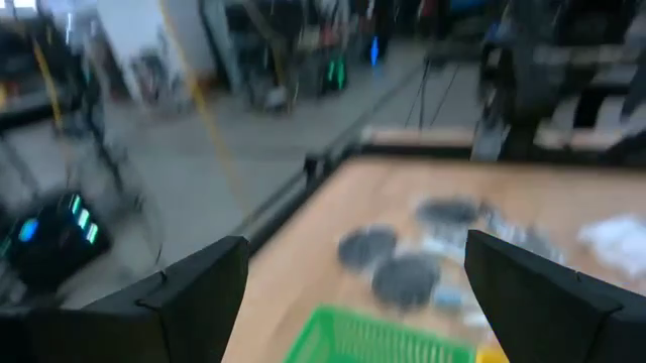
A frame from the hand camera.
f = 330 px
Let me know whether the surface at (217, 271) is farther from the camera than 0.06 m.
Yes.

Give me the depth of the surface at (272, 35). I need it in meters.
4.71 m.

Distance, the surface at (590, 319) to the surface at (217, 271)? I need it in meters.
0.08 m.

Find the distance between the surface at (213, 73) and the surface at (272, 35). I need it in meters.
1.54 m.

Length of the straight line joining the surface at (117, 122) and the surface at (62, 210)? I need it in meters.
3.78 m.

Depth of the surface at (213, 73) minus depth of the surface at (590, 319)? I need it in meters.
5.61 m.

The surface at (62, 210) is how far from the camera? I need it in meters.
2.05 m.

The surface at (117, 122) or the surface at (296, 154), which one's closer?
The surface at (296, 154).

